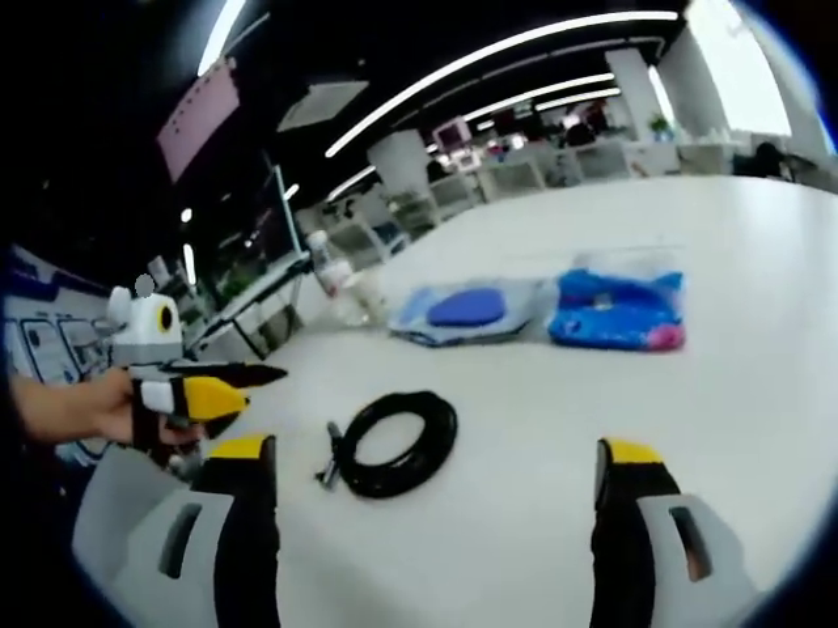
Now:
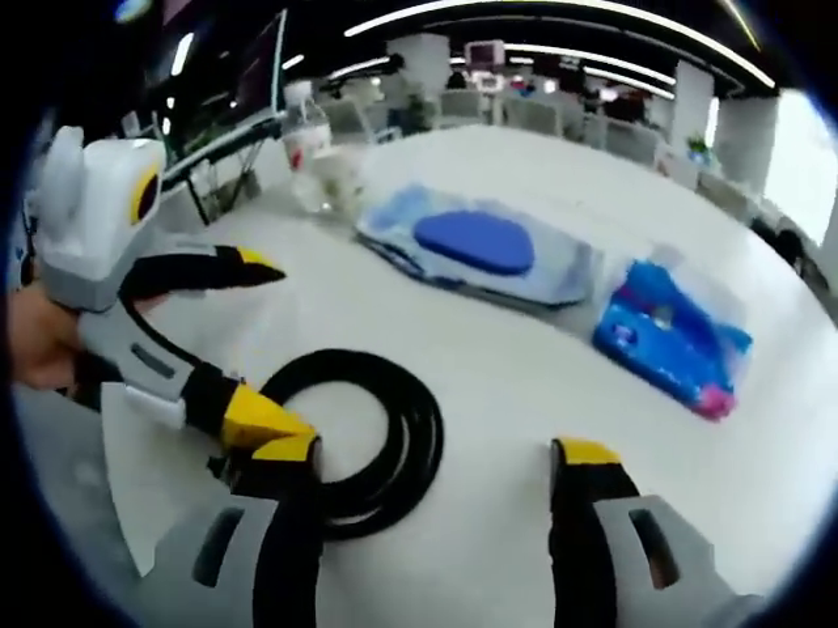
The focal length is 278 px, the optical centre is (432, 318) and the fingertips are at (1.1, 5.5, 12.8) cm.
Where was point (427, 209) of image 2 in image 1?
[433, 300]
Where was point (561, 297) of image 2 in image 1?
[519, 323]
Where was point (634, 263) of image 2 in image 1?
[561, 276]
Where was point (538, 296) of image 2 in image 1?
[507, 328]
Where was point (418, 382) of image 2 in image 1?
[438, 398]
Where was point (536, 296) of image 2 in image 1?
[505, 329]
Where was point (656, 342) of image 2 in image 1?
[600, 320]
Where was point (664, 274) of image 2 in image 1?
[584, 273]
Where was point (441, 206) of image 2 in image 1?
[442, 294]
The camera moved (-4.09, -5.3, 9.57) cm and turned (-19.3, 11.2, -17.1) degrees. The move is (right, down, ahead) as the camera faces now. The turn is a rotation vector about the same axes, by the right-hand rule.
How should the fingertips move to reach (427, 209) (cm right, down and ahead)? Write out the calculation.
Match in image 1: (433, 300)
Lens distortion: small
With the camera's turn undone = (433, 300) rotated by (19.3, -11.2, 17.1) degrees = (397, 193)
Parallax in x = 397 - 427 = -30 px
Pixels from centre = 397 - 432 = -35 px
Depth = (focal length × move right - pixels from centre × move ahead) / parallax = (278 × (-4.09) - (-35) × 9.57) / (-30) = (-1137.02 - (-334.95)) / (-30) = -802.07 / (-30) = 26.7 cm
Right of the camera ≈ -0.5 cm
Down from the camera ≈ -11.1 cm
From the fingertips = (right, down, depth) - fingertips = (-0.5, -11.1, 26.7) - (1.1, 5.5, 12.8) = (-1.6, -16.6, 13.9) cm
Between the fingers? no
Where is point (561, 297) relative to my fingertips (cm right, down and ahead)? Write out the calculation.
Match in image 1: (519, 323)
Lens distortion: small
With the camera's turn undone = (519, 323) rotated by (19.3, -11.2, 17.1) degrees = (473, 247)
Parallax in x = 473 - 561 = -88 px
Pixels from centre = 473 - 432 = 41 px
Depth = (focal length × move right - pixels from centre × move ahead) / parallax = (278 × (-4.09) - 41 × 9.57) / (-88) = (-1137.02 - 392.37) / (-88) = -1529.39 / (-88) = 17.4 cm
Right of the camera ≈ 8.7 cm
Down from the camera ≈ -1.4 cm
From the fingertips = (right, down, depth) - fingertips = (8.7, -1.4, 17.4) - (1.1, 5.5, 12.8) = (7.6, -6.9, 4.6) cm
Between the fingers? no
